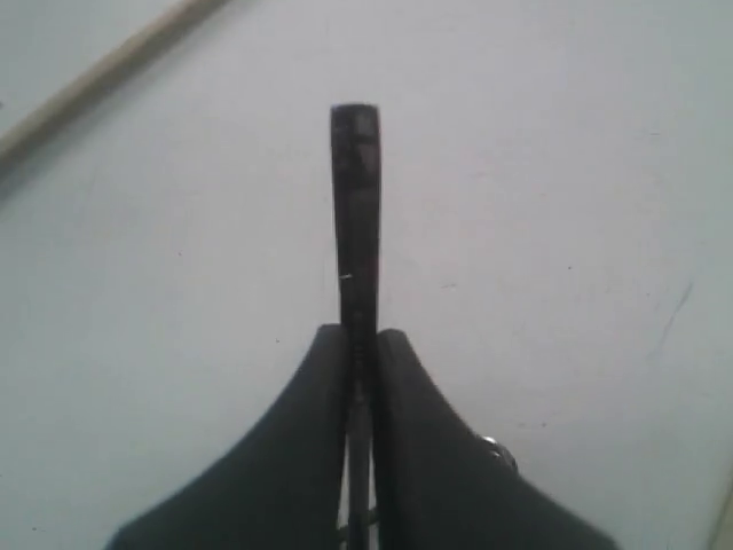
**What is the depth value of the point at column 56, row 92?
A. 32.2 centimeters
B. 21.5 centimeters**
B

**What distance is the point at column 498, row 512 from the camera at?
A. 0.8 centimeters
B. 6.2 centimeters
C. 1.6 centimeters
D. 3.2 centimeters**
B

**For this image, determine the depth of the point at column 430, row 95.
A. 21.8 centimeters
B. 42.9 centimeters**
A

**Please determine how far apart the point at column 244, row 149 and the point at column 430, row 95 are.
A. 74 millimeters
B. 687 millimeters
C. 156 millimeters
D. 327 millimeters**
A

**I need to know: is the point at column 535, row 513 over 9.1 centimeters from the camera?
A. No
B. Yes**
A

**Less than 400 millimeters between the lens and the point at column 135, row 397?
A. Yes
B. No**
A

